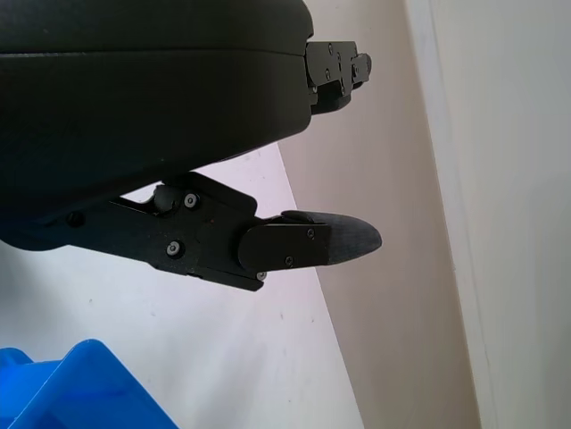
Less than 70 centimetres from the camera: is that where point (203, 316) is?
Yes
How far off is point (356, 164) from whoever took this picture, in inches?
19.8 inches
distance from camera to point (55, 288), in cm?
20.6 centimetres
